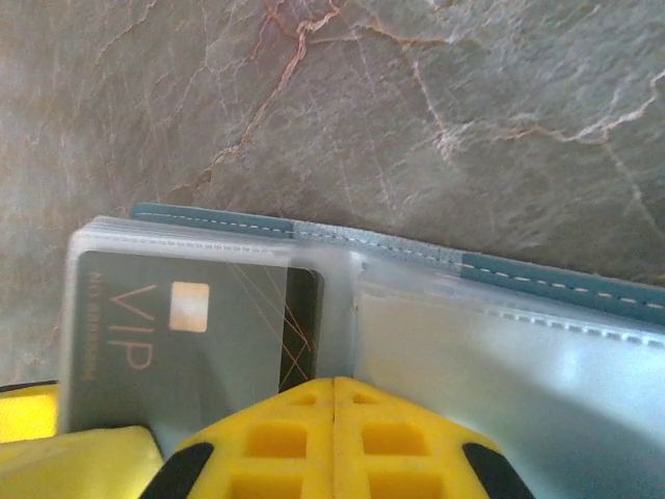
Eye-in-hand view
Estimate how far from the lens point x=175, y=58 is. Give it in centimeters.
15.0 cm
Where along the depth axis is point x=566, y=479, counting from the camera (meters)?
0.064 m
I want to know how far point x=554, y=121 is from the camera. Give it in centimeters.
7.0 cm
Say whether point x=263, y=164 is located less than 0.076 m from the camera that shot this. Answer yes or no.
no
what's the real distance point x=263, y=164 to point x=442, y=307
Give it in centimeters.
6.9 cm
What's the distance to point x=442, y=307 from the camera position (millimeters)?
76 mm
